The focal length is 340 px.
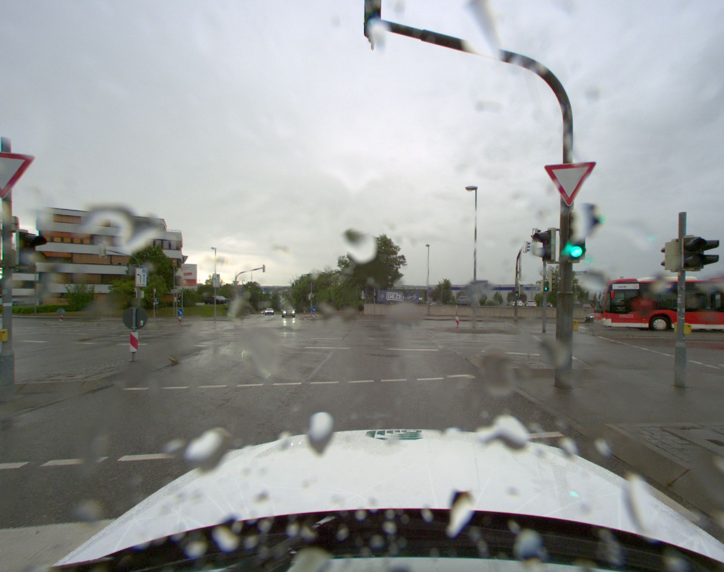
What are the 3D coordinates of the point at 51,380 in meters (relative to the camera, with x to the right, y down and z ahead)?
(-5.88, 1.81, 7.03)

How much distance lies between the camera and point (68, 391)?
6606mm

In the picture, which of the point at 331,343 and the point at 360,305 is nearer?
the point at 331,343

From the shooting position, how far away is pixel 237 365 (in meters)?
8.92

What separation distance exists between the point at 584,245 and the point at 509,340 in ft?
28.6

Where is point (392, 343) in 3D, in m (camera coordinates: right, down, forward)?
(1.15, 2.10, 12.44)

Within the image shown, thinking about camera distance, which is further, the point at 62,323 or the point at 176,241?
the point at 176,241

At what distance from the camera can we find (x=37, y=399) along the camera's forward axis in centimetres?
608

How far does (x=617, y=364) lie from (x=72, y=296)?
6667 centimetres

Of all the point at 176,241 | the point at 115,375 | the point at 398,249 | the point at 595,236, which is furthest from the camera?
the point at 176,241

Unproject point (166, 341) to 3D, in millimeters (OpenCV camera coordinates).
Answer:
(-5042, 1442, 9392)

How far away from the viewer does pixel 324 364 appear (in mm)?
8740

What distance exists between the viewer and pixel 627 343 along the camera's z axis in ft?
42.0

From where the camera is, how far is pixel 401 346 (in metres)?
11.9

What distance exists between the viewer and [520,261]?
97.3 feet

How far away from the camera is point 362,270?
2116 inches

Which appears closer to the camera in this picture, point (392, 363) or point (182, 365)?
point (392, 363)

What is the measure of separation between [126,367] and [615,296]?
2220 centimetres

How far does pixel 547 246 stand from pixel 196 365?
883cm

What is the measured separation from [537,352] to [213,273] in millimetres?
36866

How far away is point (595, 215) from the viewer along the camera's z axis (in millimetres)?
5727

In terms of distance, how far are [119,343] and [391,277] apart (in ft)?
137

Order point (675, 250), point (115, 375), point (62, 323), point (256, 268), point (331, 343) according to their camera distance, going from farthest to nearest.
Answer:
point (256, 268)
point (62, 323)
point (331, 343)
point (115, 375)
point (675, 250)
